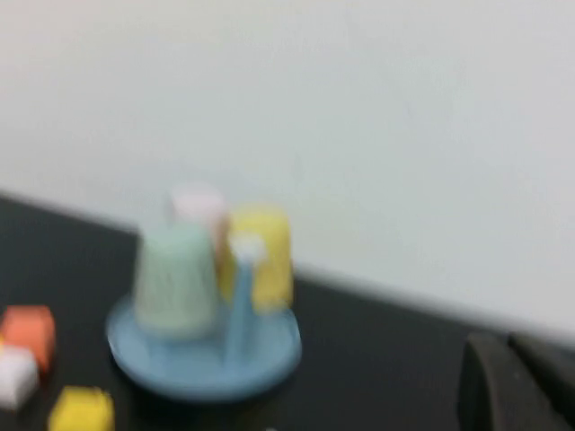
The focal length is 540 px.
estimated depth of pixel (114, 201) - 718 millimeters
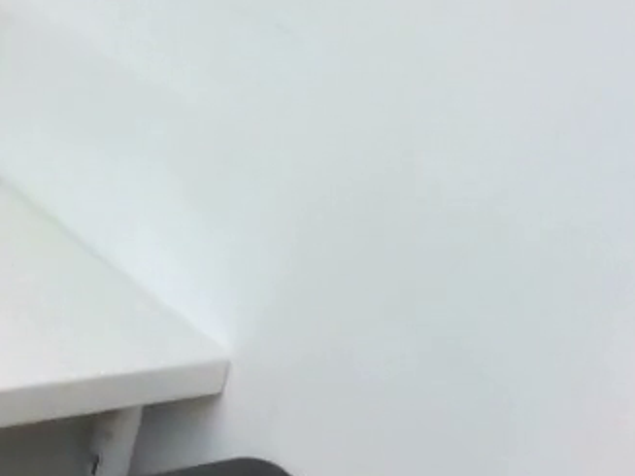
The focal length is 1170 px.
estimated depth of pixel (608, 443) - 731 millimeters
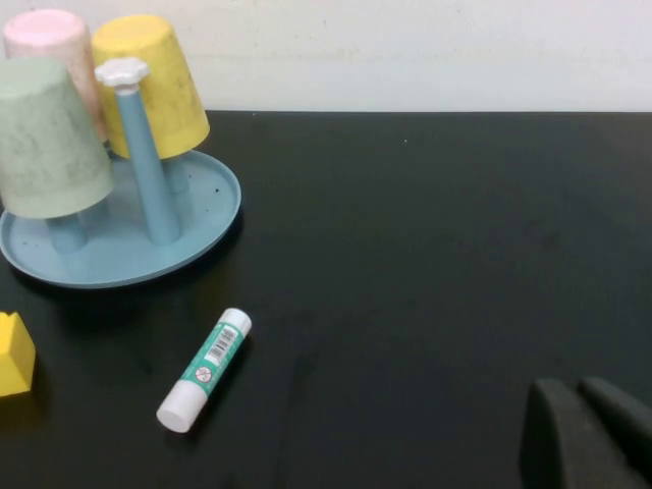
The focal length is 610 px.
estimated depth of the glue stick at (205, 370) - 350 millimeters
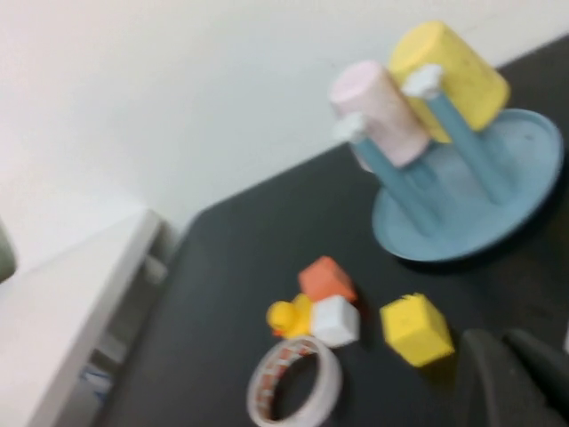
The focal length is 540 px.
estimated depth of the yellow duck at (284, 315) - 525 millimeters
